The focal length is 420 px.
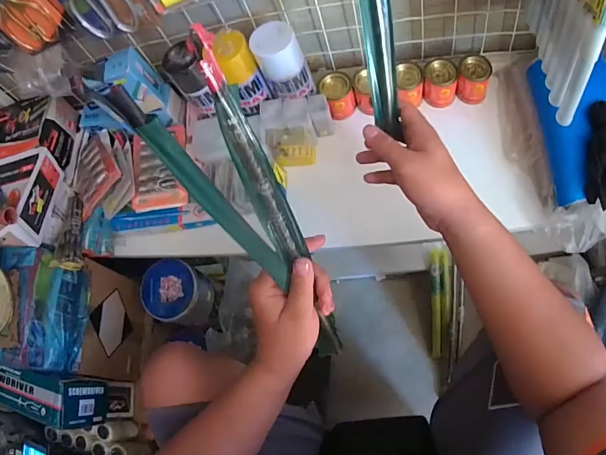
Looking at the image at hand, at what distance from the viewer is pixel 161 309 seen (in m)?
0.687

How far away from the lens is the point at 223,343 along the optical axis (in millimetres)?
798

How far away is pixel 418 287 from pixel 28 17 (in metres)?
0.926

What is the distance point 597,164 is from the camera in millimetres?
466

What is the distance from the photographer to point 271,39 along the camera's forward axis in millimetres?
503

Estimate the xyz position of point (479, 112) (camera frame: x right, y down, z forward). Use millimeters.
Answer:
(297, -182, 627)

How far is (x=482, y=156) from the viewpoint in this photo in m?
0.610

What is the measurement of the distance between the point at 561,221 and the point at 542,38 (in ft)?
0.848

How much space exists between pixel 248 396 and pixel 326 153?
1.349 feet

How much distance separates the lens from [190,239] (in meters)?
0.719

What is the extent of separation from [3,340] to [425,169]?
2.097ft

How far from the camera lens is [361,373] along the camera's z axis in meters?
0.875

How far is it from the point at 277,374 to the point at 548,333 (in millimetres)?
269

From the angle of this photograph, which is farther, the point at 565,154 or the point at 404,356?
the point at 404,356

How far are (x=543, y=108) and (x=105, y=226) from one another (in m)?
0.758

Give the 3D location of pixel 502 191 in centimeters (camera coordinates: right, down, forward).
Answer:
(31.0, -4.6, 59.1)

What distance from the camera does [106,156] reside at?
61.5 cm

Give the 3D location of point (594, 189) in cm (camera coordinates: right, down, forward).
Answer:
(40.6, -3.6, 47.2)

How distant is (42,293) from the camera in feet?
1.867
